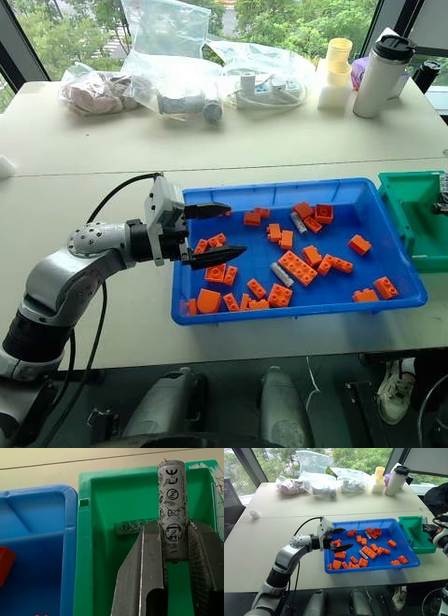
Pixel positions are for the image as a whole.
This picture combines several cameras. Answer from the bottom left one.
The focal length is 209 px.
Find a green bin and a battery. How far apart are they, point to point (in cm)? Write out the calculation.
Green bin: pixel (95, 562), depth: about 13.9 cm
Battery: pixel (171, 506), depth: about 9.4 cm
Difference in the image plane: about 5.6 cm
Depth difference = 13.9 - 9.4 = 4.5 cm
Straight-line distance = sqrt(difference in the image plane^2 + depth difference^2) = sqrt(5.6^2 + 4.5^2) = 7.2 cm
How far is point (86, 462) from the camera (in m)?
0.289
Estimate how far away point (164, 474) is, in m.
0.098
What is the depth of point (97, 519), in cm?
17.1
